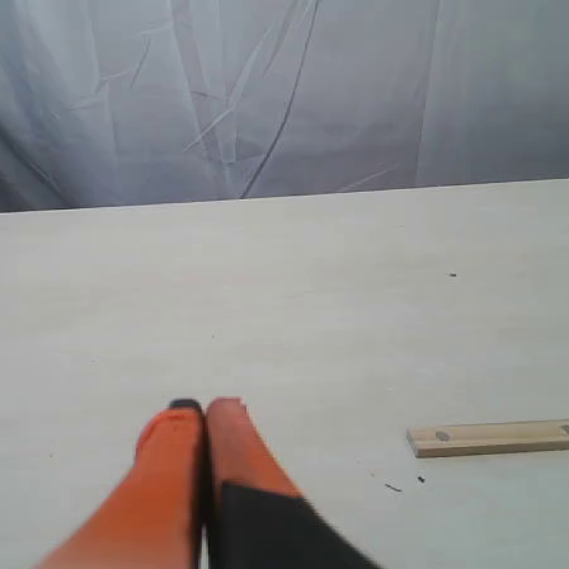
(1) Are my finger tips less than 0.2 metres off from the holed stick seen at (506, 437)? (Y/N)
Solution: N
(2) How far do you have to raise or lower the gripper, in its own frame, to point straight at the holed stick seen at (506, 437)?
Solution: 0.147 metres down
